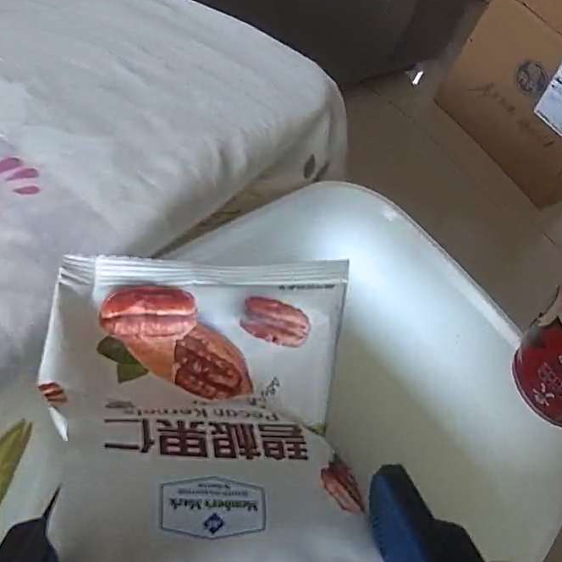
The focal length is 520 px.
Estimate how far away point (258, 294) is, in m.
0.126
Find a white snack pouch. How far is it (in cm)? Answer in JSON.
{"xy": [142, 328], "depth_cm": 12.5}
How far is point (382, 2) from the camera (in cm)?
63.2
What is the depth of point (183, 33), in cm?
25.3
